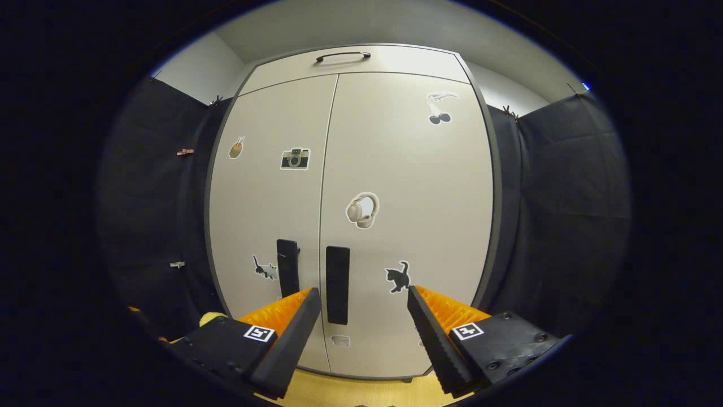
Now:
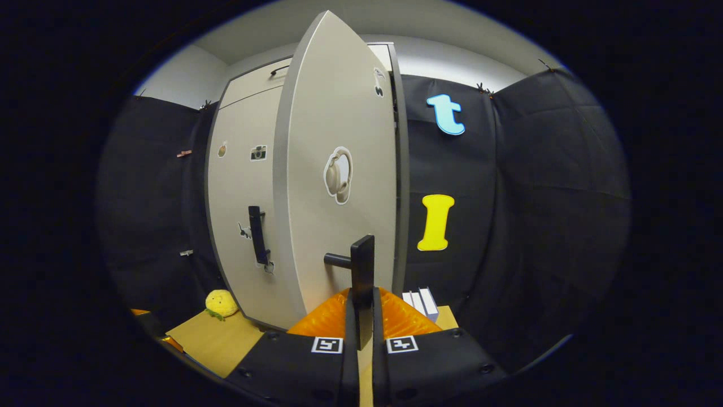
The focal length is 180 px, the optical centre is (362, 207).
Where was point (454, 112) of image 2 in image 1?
hidden
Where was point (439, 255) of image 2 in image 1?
hidden
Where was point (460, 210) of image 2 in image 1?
hidden
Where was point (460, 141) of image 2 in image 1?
hidden
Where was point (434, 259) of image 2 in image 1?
hidden
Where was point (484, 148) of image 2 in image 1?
[509, 175]
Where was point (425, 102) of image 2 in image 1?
hidden
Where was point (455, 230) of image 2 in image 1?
hidden
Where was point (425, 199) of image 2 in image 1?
hidden
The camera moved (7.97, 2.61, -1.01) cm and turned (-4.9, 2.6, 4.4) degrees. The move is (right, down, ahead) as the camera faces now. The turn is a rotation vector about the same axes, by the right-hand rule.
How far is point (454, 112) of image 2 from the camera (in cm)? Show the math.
Same point in image 1: hidden, so can't triangulate
Estimated depth ≈ 63.0 cm
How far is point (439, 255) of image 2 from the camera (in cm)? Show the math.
Same point in image 1: hidden, so can't triangulate
Estimated depth ≈ 73.5 cm
